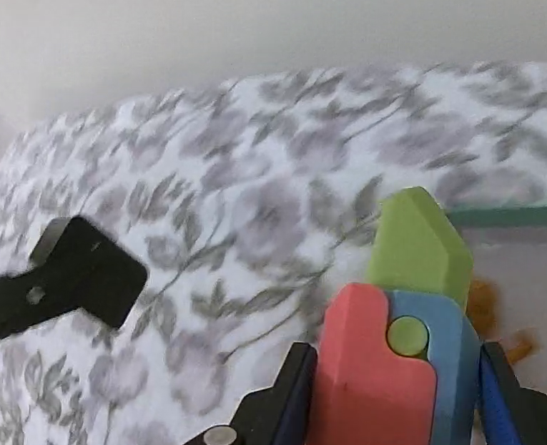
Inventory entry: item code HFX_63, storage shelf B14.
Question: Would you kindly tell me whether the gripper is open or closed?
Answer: The gripper appears to be partly open, with its black fingers on either side of an object.

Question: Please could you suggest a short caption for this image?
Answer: Colourful blocky object against a floral-patterned surface

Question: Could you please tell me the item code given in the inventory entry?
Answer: The item code is HFX_63.

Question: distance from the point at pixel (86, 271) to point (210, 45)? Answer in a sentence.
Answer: The segment joining the point at pixel (86, 271) and point (210, 45) has a length of 414 millimetres.

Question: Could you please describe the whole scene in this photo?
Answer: Black gripper parts are near a blocky plastic object in red, blue and green at the bottom of the view. Behind it is a white surface with a grey and pale purple floral pattern, meeting a plain light background at the top. A blurry item with a green edge and some orange-brown shapes is partly visible at the right.

